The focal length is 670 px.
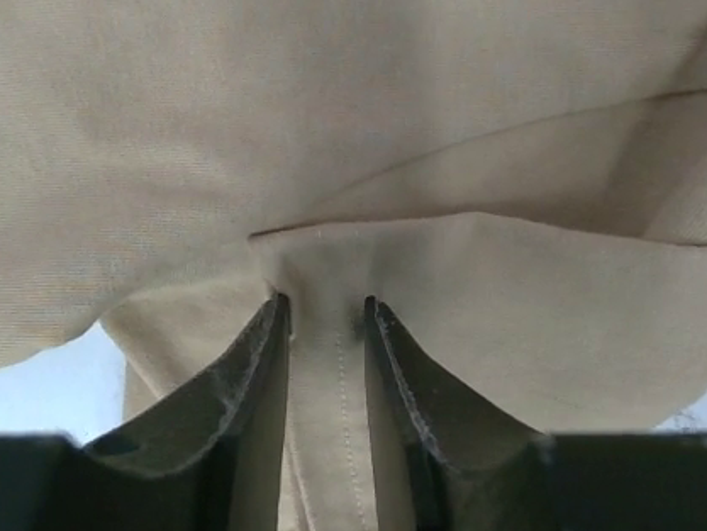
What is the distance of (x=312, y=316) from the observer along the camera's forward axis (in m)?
0.15

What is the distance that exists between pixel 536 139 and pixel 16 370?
13.4 cm

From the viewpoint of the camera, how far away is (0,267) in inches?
5.75

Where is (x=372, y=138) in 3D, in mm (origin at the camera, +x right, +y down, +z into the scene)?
(4, -26, 135)

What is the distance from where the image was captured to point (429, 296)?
147 millimetres

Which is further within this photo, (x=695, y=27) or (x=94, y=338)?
(x=94, y=338)

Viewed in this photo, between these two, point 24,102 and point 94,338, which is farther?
point 94,338

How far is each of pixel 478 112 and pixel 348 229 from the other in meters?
0.04

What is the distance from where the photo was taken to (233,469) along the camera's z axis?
0.249ft

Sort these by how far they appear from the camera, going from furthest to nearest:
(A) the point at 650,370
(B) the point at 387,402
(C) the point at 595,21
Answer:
(A) the point at 650,370
(C) the point at 595,21
(B) the point at 387,402

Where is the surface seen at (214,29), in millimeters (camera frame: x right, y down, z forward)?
(-27, -46, 126)

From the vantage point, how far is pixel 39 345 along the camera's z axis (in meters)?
0.15

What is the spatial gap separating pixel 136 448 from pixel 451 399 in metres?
0.04

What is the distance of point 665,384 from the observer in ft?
0.48

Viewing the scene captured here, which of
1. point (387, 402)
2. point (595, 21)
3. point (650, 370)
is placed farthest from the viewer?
point (650, 370)

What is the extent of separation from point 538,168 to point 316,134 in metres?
0.05

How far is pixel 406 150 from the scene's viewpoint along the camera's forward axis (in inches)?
5.37

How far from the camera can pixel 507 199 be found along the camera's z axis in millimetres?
140

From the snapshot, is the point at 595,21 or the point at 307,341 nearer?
the point at 595,21

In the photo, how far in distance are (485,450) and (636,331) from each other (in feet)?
0.27

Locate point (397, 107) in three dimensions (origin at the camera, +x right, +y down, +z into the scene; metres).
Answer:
(0.009, -0.032, 0.132)

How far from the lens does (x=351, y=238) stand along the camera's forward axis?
0.460ft

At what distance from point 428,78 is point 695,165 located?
5.4 centimetres
